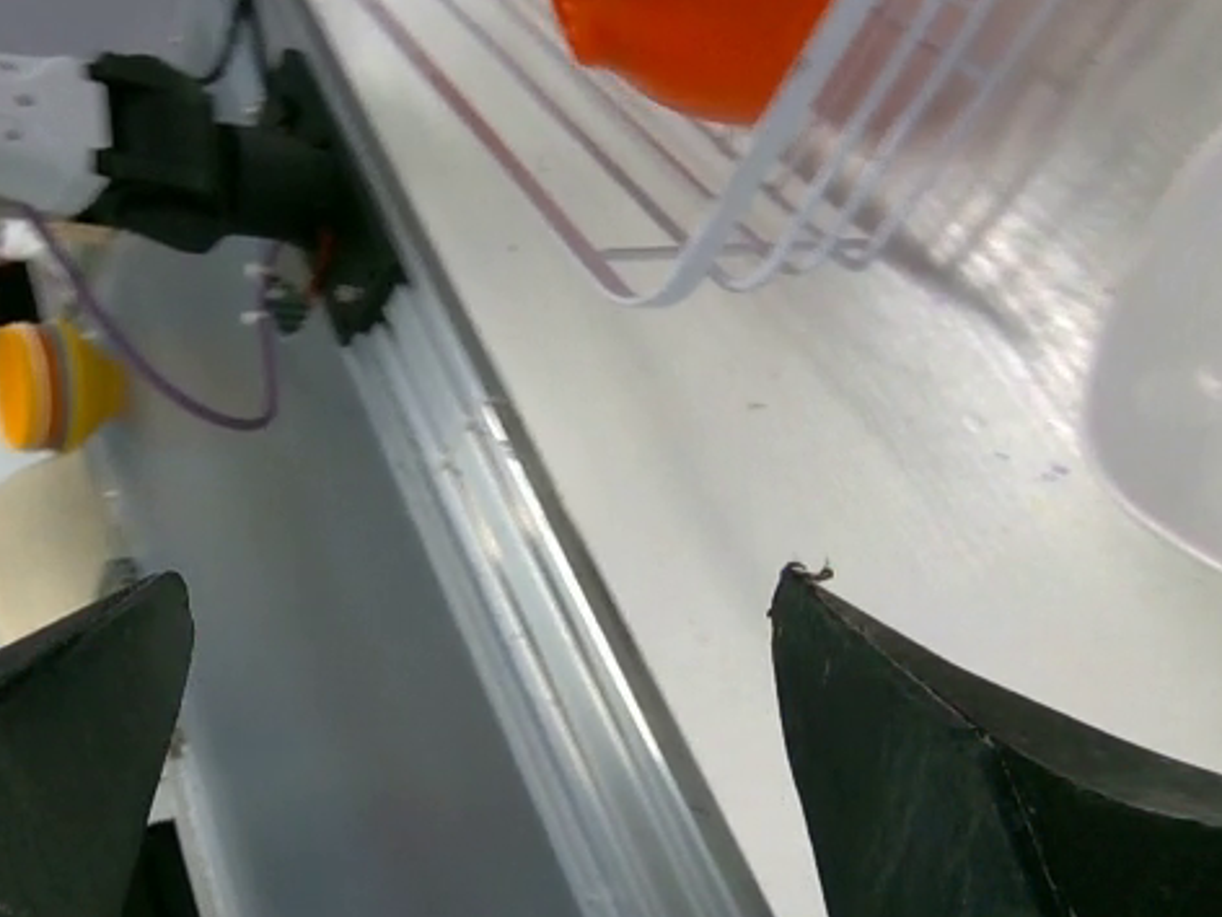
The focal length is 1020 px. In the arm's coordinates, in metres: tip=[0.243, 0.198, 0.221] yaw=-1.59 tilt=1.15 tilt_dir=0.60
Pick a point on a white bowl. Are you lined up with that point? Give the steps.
White bowl: at (1218, 376)
Spot straight below the gripper: (1108, 527)
Gap right in the image ≈ 0.030 m
Gap up in the image ≈ 0.039 m
Image right, in the arm's axes = (cos(yaw), sin(yaw)) = (cos(-1.59), sin(-1.59)) = (-0.019, -1.000)
Image up, in the arm's axes = (-sin(yaw), cos(yaw)) = (1.000, -0.019)
Move = gap right × image right + gap up × image up = 0.030 × (-0.019, -1.000) + 0.039 × (1.000, -0.019) = (0.038, -0.031) m
Goal = tip + move = (0.243, 0.198) + (0.038, -0.031) = (0.281, 0.167) m
Distance to move = √(0.038² + (-0.031)²) = 0.049 m
Lined up (within 0.02 m)? 0.049 ≥ 0.02, so no
